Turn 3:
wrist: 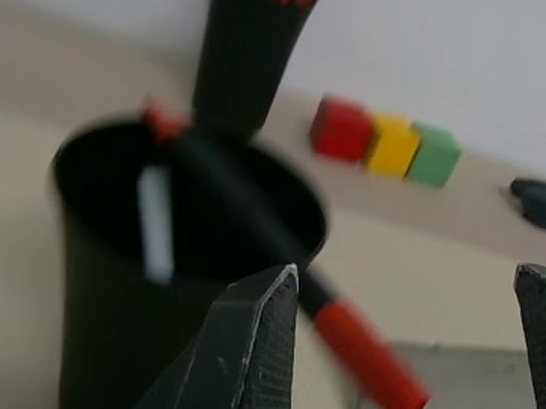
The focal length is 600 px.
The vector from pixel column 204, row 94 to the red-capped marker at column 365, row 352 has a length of 35.8 cm.
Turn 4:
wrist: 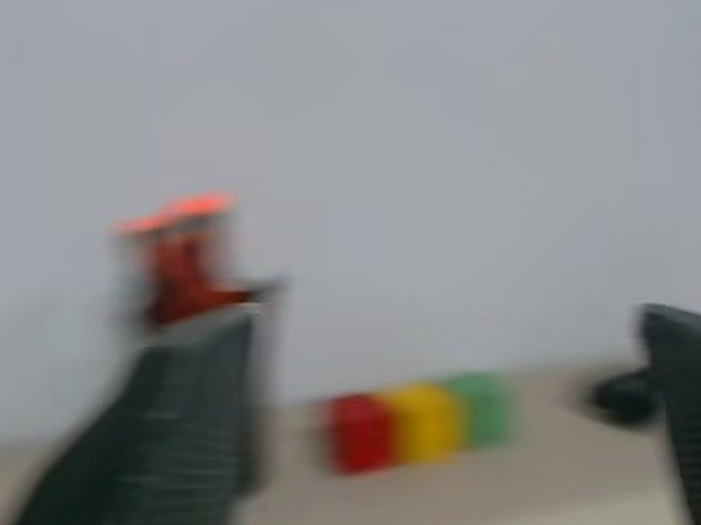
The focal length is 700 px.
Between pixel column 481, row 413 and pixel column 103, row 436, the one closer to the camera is pixel column 103, row 436.
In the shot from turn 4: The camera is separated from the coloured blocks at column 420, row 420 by 45.5 cm.
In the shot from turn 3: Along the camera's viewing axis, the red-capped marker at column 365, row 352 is 14.1 cm out.
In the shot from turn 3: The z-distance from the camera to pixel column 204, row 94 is 47.0 cm.
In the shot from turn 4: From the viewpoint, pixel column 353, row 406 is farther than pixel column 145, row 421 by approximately 38.9 cm.
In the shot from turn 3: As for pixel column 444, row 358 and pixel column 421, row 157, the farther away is pixel column 421, row 157.
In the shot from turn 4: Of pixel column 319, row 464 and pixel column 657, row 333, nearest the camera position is pixel column 657, row 333.
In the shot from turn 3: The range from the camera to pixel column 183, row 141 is 20.4 cm.
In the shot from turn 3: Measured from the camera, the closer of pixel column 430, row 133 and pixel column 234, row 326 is pixel column 234, row 326.
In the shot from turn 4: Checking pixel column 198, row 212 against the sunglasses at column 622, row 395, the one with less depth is pixel column 198, row 212.
